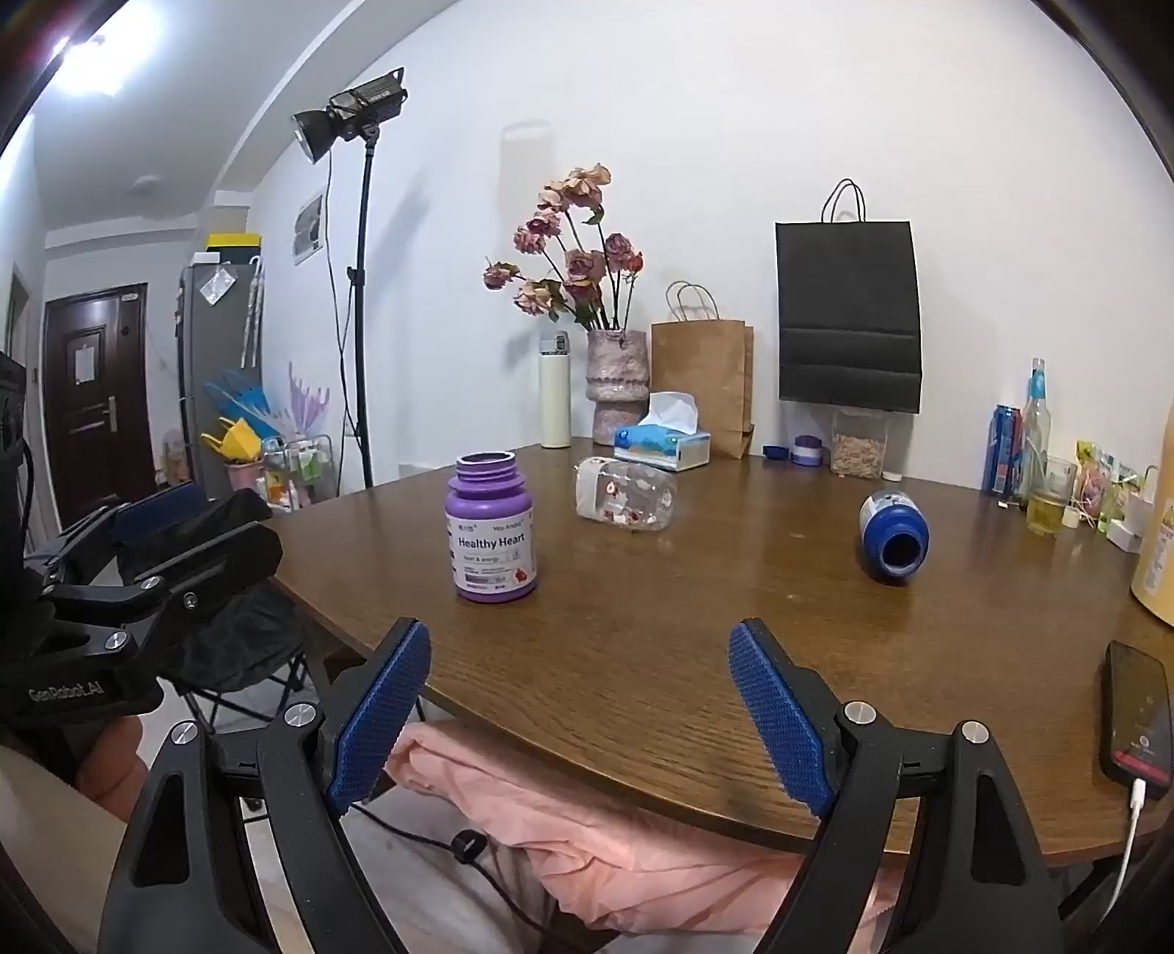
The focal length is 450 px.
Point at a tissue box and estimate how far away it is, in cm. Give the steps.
Position in the image: (658, 445)
Edge pixels: (614, 440), (709, 454)
Apparent span = sqrt((709 - 614)^2 + (454 - 440)^2) = 96 px
Physical span: about 16.3 cm
Distance = focal length * physical span / apparent span = 450 * 16.3 / 96 = 76.4 cm
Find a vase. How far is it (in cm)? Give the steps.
Position in the image: (617, 356)
Edge pixels: (586, 387), (649, 387)
Apparent span = 649 - 586 = 63 px
Physical span: about 12.6 cm
Distance = focal length * physical span / apparent span = 450 * 12.6 / 63 = 90.0 cm
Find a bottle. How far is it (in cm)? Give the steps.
Position in the image: (613, 492)
Edge pixels: (575, 485), (673, 503)
Apparent span = sqrt((673 - 575)^2 + (503 - 485)^2) = 100 px
Physical span: about 10.0 cm
Distance = focal length * physical span / apparent span = 450 * 10.0 / 100 = 45.0 cm
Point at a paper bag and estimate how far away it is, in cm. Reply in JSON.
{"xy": [703, 359], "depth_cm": 81.9}
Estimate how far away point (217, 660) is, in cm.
72.0
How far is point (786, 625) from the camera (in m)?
0.27
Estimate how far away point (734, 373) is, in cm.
79.2
